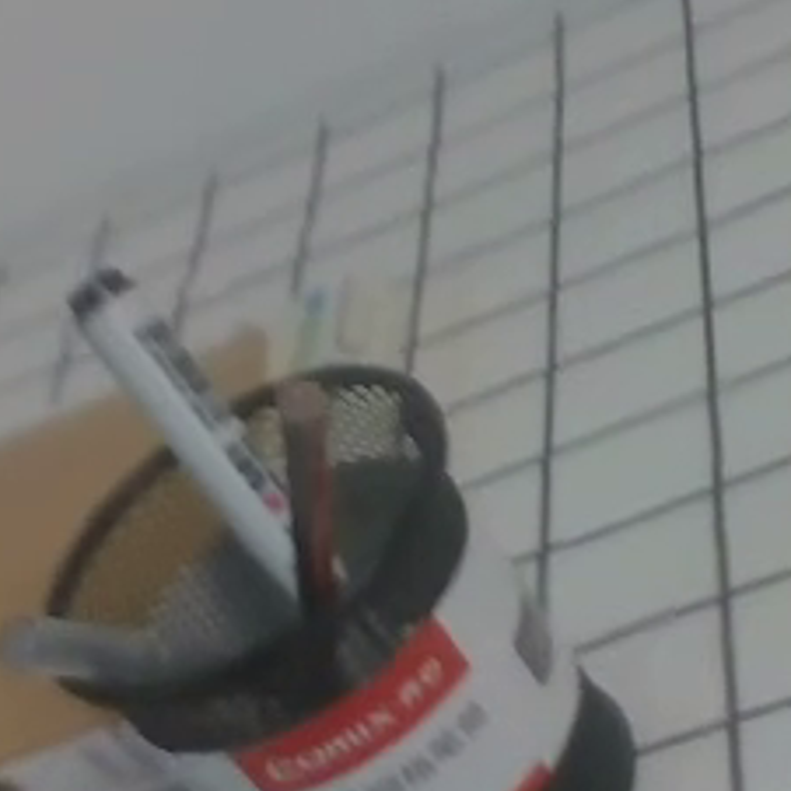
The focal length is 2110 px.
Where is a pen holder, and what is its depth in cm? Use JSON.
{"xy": [414, 757], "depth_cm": 40.4}
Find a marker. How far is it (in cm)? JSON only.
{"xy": [124, 330], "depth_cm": 42.6}
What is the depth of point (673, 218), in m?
0.61
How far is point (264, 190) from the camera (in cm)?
76.1
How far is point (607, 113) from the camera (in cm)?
68.0
